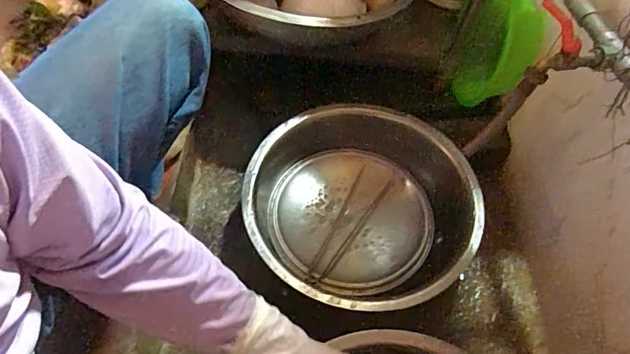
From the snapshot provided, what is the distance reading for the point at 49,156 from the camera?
269mm

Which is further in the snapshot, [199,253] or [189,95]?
[189,95]

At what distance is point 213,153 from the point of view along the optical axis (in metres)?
0.914

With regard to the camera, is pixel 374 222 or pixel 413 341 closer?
pixel 413 341

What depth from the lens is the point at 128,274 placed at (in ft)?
1.245

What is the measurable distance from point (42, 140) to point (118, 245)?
12.7 cm

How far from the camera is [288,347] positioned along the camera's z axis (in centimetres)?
44.9

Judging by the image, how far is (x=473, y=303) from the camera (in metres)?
0.793

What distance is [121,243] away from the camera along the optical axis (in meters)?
0.364

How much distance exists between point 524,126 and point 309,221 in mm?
439

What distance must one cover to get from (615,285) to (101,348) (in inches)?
29.02

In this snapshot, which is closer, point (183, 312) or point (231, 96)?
point (183, 312)

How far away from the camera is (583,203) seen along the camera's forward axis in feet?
2.342

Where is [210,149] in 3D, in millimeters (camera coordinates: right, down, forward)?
(-218, -57, 910)

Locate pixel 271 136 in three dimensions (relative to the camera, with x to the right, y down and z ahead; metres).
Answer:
(-0.081, -0.075, 0.814)

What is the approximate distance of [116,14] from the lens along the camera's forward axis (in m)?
0.447

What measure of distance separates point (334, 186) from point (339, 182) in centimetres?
1.4

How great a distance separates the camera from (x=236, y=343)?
1.423 feet

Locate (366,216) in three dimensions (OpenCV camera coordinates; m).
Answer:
(0.102, 0.078, 0.869)

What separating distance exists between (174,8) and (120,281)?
27.7 cm

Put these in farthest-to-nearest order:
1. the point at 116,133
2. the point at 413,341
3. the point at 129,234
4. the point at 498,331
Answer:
the point at 498,331 > the point at 413,341 > the point at 116,133 > the point at 129,234

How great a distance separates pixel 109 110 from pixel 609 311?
2.376 ft

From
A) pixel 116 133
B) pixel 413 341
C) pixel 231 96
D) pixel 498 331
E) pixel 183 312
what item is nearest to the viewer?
pixel 183 312
